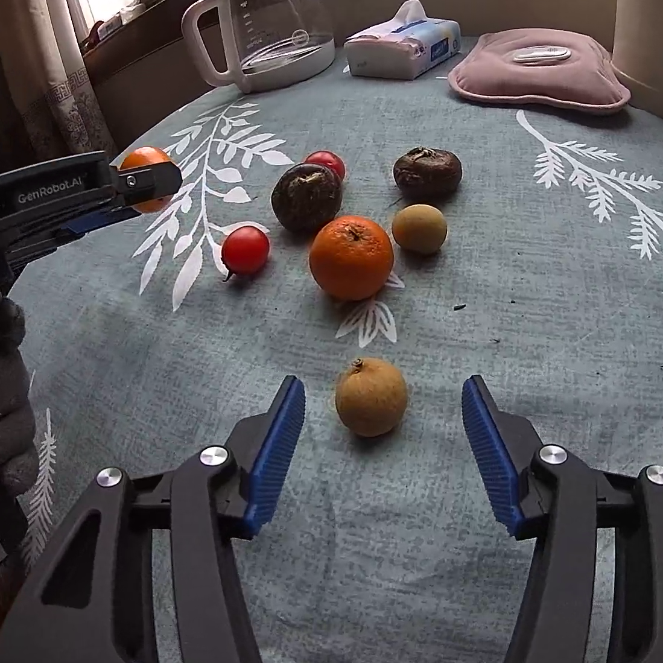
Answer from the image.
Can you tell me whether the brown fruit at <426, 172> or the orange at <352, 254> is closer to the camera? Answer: The orange.
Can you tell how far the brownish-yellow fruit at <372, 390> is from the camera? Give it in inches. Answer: 4.9 inches.
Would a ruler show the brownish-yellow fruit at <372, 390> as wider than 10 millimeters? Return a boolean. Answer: True
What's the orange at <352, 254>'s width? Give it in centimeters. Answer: 3.7 centimeters.
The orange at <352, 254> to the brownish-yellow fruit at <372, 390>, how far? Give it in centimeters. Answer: 6.1 centimeters.
